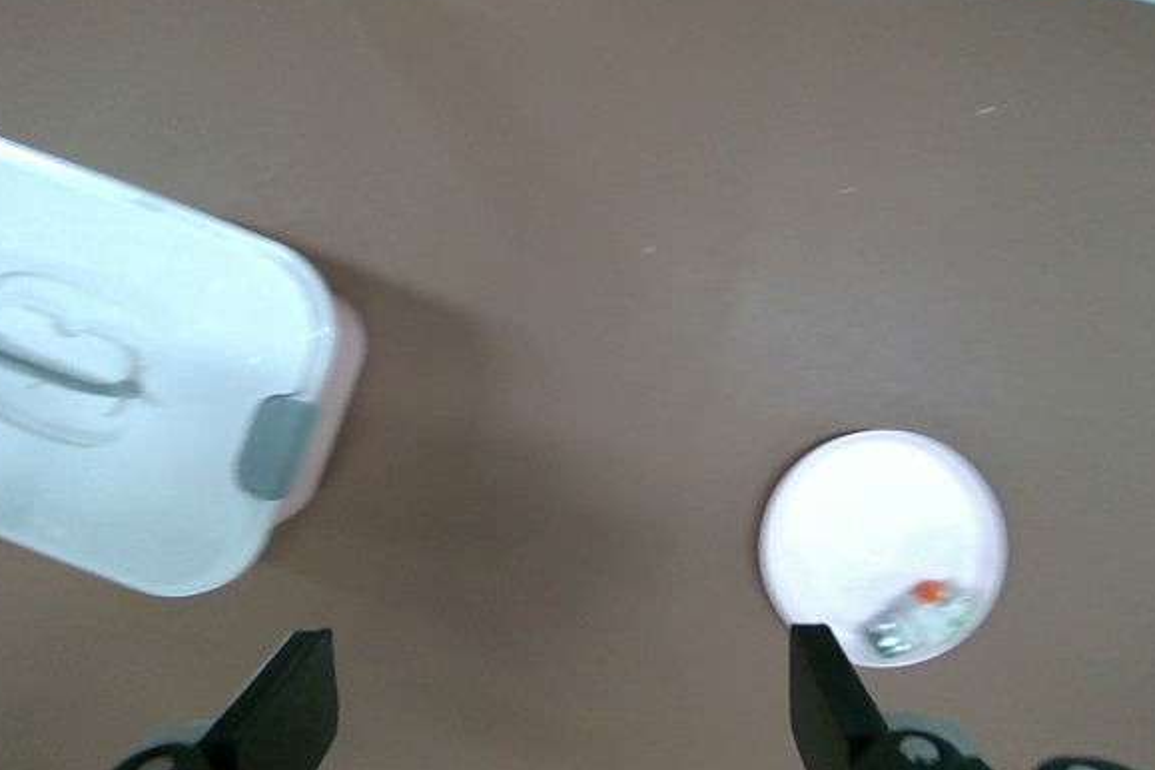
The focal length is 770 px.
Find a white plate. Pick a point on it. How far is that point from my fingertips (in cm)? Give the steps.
Where the fingertips would meet: at (562, 641), depth ≈ 16.4 cm
White plate: at (880, 511), depth ≈ 61.5 cm
Ahead = object depth − fingertip depth = 61.5 − 16.4 = 45.1 cm
Right of the fingertips ≈ 22.4 cm
Down from the fingertips ≈ 6.1 cm
Straight-line distance = √(ahead² + right² + down²) = √(45.1² + 22.4² + 6.1²) = 50.7 cm
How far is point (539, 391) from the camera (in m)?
0.636
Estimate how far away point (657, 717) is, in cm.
62.3
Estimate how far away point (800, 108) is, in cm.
63.0
